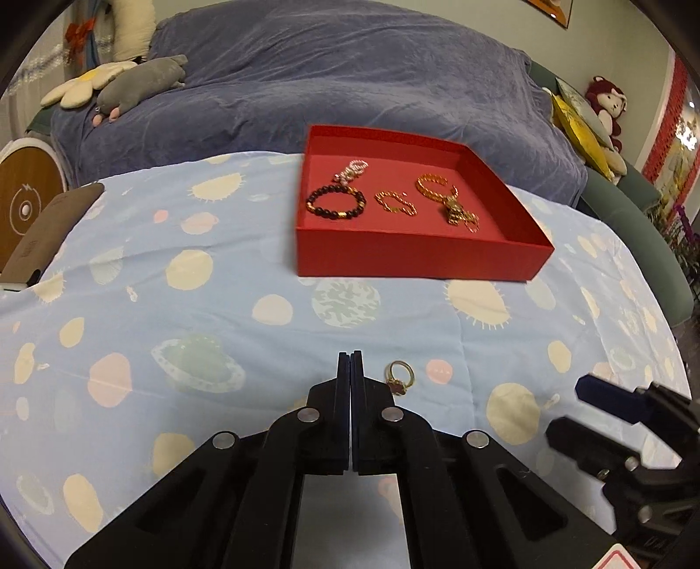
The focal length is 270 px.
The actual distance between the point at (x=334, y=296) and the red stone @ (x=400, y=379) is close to 0.078 m.
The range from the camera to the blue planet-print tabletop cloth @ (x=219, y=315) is 0.178 m.
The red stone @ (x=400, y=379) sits 0.170 m from the camera.
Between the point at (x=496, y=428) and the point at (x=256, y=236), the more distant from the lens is the point at (x=256, y=236).
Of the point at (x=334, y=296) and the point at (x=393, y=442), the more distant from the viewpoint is the point at (x=334, y=296).
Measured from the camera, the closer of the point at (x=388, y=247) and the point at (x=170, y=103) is the point at (x=388, y=247).
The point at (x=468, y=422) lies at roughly 0.153 m from the camera.
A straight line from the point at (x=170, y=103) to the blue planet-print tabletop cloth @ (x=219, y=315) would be 0.877 m long.
